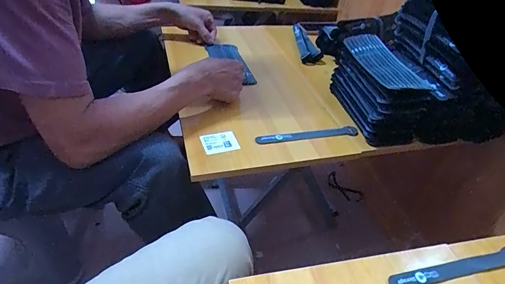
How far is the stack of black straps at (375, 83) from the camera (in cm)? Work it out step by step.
Endpoints: (337, 54), (415, 125)
Physical span ~ 20.8 cm
Apparent span = sqrt((415 - 337)**2 + (125 - 54)**2) = 105 px
Focal length ~ 320 px
Depth = focal length * physical span / apparent span = 320 * 20.8 / 105 = 63.4 cm
